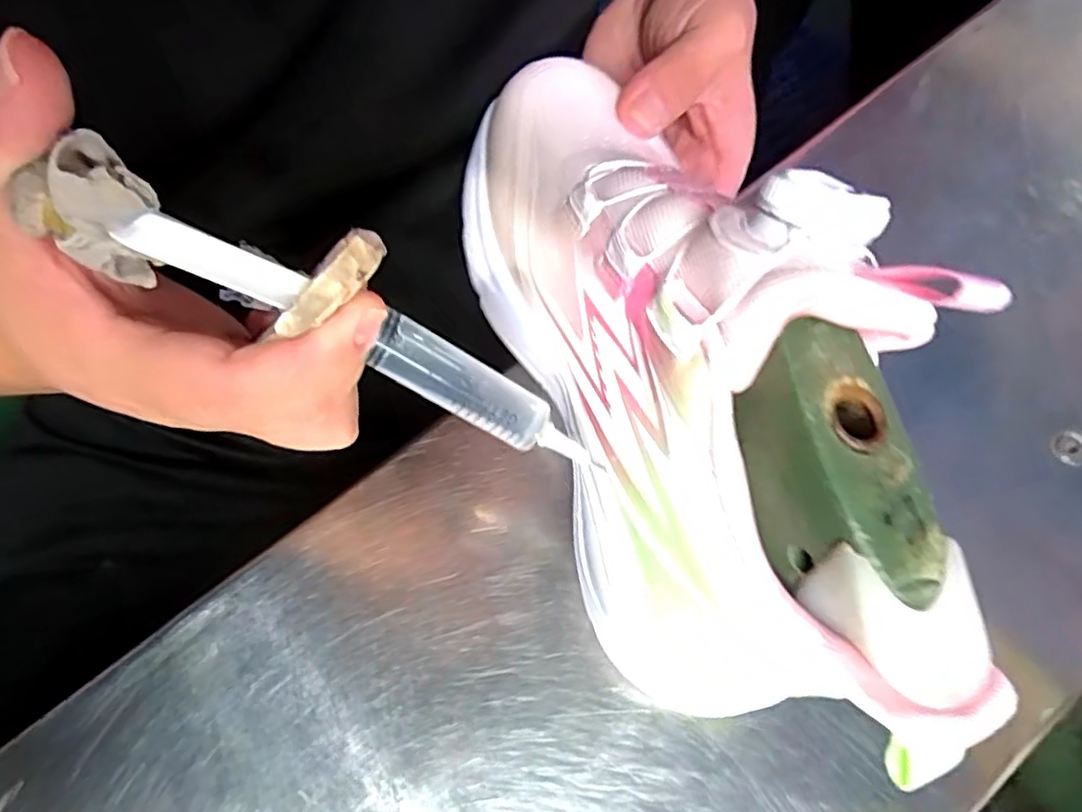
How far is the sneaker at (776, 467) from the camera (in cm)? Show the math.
Edges: (526, 67), (936, 778)
Physical size parallel to the image plane ~ 24.7 cm
Size in pixels = sqrt((936 - 526)**2 + (778 - 67)**2) = 821 px
Focal length ~ 660 px
Distance from the camera = focal length * physical size / size in pixels = 660 * 24.7 / 821 = 19.9 cm
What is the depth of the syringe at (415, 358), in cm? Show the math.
Edges: (52, 148), (589, 464)
Physical size parallel to the image plane ~ 16.2 cm
Size in pixels = sqrt((589 - 52)**2 + (464 - 148)**2) = 623 px
Distance from the camera = focal length * physical size / size in pixels = 660 * 16.2 / 623 = 17.2 cm
